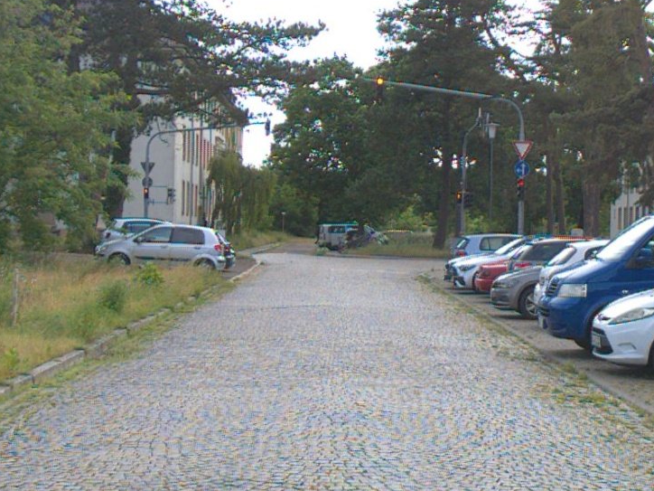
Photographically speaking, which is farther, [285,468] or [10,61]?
[10,61]

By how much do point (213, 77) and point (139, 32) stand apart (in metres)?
3.86

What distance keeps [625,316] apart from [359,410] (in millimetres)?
5789

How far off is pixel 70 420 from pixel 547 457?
411 cm

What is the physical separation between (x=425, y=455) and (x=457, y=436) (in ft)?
3.42

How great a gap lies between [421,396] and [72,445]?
423cm

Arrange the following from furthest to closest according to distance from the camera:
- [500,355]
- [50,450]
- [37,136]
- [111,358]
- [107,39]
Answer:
[107,39], [37,136], [500,355], [111,358], [50,450]

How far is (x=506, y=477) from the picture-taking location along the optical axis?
30.4 feet

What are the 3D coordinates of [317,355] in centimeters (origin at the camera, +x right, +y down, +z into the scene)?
(-12, 128, 1786)

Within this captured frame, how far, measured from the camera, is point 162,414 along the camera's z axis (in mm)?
12305

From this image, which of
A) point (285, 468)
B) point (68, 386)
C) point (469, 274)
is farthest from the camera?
point (469, 274)

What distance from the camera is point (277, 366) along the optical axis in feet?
54.0

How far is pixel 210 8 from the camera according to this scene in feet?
220

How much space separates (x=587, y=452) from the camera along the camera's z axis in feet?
34.4

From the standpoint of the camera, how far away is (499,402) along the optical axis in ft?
44.4

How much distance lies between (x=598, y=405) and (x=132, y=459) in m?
6.04

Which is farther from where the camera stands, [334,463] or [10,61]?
[10,61]

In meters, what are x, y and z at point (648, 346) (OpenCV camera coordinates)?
(3.77, 1.13, 16.97)

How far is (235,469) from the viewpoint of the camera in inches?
365

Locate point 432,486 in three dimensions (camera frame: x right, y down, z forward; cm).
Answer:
(64, 138, 879)

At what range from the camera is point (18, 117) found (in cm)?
4229

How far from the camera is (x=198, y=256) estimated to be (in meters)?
42.4
